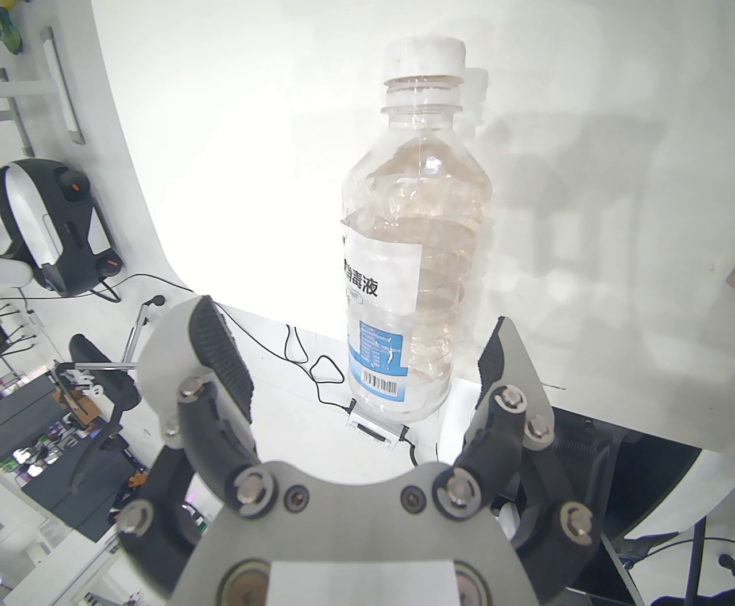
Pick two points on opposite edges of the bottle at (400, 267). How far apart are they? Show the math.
True size ≈ 16.0 cm
Endpoints: (370, 411), (449, 37)
Size in the image = √((449 - 370)² + (411 - 37)²) = 382 px
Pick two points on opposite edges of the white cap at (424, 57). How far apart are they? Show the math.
True size ≈ 1.1 cm
Endpoints: (423, 36), (425, 75)
Size in the image = √((425 - 423)² + (75 - 36)²) = 39 px
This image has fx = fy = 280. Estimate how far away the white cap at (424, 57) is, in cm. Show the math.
Depth = focal length × true size / size in the image = 280 × 1.1 / 39 = 7.9 cm
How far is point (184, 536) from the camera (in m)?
0.06
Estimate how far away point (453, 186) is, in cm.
9.7
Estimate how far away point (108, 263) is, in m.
1.45
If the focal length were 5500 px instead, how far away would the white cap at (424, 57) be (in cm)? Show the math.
Depth = focal length × true size / size in the image = 5500 × 1.1 / 39 = 155.1 cm
